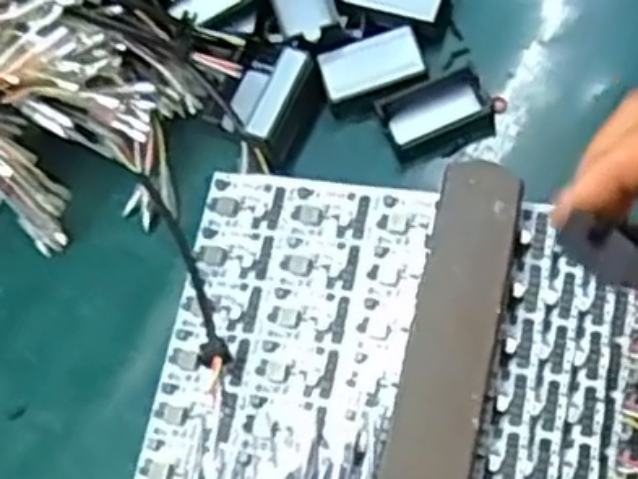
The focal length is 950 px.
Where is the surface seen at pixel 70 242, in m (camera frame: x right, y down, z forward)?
(-0.121, 0.002, 0.488)

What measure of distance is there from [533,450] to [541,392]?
25 millimetres

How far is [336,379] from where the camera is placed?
1.324 ft

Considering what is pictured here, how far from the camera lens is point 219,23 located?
495 mm

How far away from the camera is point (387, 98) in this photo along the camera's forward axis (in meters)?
0.472

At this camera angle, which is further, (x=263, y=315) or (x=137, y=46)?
(x=137, y=46)

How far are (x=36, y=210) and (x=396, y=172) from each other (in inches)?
6.86

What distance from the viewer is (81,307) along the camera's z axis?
47.6cm

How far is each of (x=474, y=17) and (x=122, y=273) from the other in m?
0.219

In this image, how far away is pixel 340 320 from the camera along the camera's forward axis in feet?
1.356

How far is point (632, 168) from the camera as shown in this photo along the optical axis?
0.296m

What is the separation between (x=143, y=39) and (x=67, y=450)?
0.193 meters

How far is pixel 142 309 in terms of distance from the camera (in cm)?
46.6

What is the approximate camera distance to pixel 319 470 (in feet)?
1.218

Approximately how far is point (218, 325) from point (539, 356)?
0.140 meters

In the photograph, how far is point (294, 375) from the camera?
40.8cm

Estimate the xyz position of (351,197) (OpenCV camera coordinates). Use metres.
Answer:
(0.016, -0.019, 0.435)

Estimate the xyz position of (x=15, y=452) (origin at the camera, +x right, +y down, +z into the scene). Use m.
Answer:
(-0.137, 0.098, 0.450)

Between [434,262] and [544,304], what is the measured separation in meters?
0.051

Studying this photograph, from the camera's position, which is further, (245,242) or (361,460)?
(245,242)

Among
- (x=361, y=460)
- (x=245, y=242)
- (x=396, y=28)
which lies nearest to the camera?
(x=361, y=460)

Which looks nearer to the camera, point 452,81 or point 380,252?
point 380,252

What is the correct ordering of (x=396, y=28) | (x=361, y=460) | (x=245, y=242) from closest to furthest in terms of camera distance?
(x=361, y=460)
(x=245, y=242)
(x=396, y=28)
